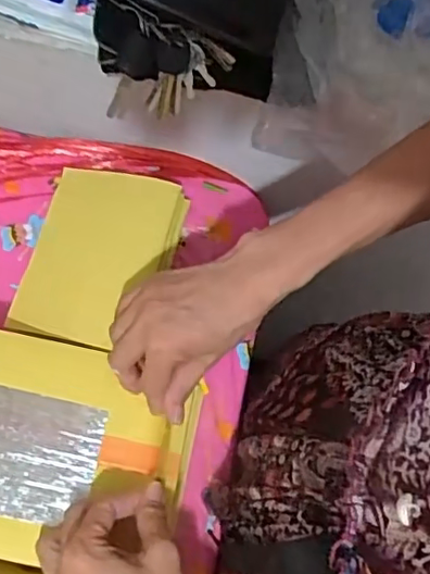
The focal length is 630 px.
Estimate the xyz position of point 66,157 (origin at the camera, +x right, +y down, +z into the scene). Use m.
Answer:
(-0.151, -0.132, 0.626)

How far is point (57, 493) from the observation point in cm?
46.4

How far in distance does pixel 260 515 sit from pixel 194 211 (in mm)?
314

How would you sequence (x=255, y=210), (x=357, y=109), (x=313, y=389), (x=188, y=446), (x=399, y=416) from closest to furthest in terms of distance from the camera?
1. (x=399, y=416)
2. (x=313, y=389)
3. (x=357, y=109)
4. (x=188, y=446)
5. (x=255, y=210)

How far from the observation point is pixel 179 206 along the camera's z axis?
57.9 centimetres

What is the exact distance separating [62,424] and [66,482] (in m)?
0.043

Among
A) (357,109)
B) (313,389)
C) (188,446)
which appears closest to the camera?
(313,389)

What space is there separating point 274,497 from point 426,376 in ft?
0.555

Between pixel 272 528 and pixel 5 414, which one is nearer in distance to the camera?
pixel 272 528

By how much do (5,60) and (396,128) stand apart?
35.1cm

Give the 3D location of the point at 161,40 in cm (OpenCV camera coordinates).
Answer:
(-4.4, -20.2, 50.7)

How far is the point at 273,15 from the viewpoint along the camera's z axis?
59.8 cm

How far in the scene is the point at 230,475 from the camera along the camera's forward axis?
0.565m

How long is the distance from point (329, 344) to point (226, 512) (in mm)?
167

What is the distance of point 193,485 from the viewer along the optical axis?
0.560 metres

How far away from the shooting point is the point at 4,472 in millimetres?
462

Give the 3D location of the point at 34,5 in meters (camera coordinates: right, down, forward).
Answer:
(-0.154, -0.239, 0.519)

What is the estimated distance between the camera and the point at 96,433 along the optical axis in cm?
48.1

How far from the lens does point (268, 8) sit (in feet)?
1.940

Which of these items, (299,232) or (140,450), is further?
(140,450)

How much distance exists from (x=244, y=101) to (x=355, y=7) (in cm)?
11.8

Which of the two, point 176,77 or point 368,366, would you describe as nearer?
point 368,366

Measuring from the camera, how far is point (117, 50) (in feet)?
1.678
